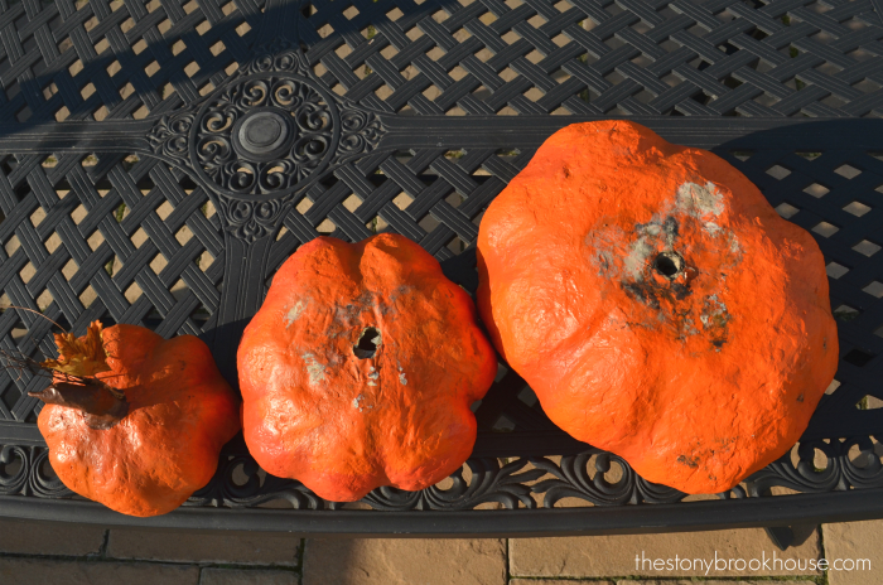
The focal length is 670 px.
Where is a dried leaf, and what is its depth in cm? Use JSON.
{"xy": [80, 353], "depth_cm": 51.8}
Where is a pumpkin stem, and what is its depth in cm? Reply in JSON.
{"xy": [88, 401], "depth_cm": 52.0}
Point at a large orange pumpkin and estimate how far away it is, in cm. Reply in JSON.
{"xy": [657, 305], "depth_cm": 48.5}
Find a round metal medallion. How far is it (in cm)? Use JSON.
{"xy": [264, 135], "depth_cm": 72.4}
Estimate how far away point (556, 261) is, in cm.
50.7
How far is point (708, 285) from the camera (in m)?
0.487
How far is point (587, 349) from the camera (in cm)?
50.3
